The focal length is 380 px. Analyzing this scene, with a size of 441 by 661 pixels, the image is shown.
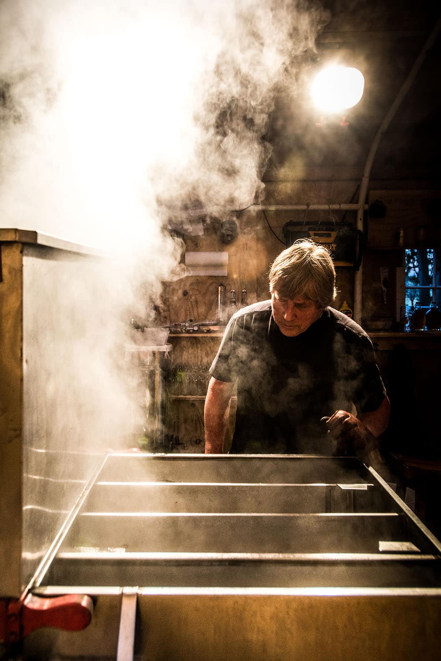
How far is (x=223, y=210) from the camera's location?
446 cm

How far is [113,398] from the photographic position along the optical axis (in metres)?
1.61

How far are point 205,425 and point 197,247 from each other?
2961 millimetres

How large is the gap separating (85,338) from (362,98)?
3891 mm

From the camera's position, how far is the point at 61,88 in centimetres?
237

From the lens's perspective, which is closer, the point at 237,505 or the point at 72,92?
the point at 237,505

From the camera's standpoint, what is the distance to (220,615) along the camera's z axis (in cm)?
71

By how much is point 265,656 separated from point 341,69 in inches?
127

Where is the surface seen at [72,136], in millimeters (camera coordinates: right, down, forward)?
(-964, -1260, 2482)

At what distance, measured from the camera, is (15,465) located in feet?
2.27

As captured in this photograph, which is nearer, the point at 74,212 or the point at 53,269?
the point at 53,269

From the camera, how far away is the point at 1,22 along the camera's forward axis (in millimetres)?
2164

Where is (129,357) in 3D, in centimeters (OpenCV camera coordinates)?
(-95, 28, 399)

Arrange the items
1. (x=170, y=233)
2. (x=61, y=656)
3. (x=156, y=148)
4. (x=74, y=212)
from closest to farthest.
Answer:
1. (x=61, y=656)
2. (x=74, y=212)
3. (x=156, y=148)
4. (x=170, y=233)

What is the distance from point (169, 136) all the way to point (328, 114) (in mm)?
1252

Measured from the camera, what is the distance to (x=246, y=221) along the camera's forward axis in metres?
4.54

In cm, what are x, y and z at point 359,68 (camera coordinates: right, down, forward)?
(121, -227, 331)

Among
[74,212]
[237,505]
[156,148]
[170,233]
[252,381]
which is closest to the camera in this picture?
[237,505]

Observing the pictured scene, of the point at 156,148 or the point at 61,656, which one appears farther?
the point at 156,148

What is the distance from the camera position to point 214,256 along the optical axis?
4562mm

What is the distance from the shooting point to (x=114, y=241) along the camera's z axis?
2947 millimetres

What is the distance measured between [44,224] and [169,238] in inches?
83.7

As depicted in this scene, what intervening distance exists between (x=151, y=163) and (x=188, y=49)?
3.41 feet
